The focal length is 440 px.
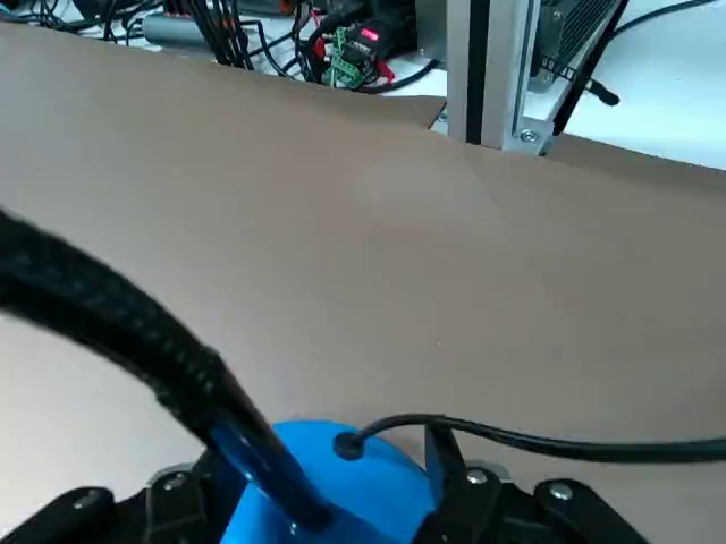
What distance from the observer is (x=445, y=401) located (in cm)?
20.3

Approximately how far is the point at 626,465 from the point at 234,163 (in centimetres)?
30.1

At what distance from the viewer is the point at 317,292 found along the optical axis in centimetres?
24.9

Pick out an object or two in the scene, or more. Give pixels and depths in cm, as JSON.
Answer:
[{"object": "thin black gooseneck stem", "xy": [522, 436], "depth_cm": 18.6}]

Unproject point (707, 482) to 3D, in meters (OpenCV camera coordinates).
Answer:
(0.132, 0.080, 0.168)

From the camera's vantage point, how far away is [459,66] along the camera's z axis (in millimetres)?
251

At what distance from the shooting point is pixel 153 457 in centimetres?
20.8

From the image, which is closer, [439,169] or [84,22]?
[439,169]

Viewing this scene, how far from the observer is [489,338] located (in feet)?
0.711

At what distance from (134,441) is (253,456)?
15.9cm

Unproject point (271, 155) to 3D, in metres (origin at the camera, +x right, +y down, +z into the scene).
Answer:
(-0.069, -0.088, 0.327)

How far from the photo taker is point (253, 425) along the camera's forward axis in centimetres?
8.6

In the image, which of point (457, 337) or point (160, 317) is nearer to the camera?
point (160, 317)

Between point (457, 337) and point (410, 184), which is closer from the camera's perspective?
point (457, 337)

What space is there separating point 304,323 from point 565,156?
0.194 m

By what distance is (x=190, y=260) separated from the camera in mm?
279

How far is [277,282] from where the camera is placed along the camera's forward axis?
0.846 ft

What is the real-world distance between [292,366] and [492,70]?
7.71 inches
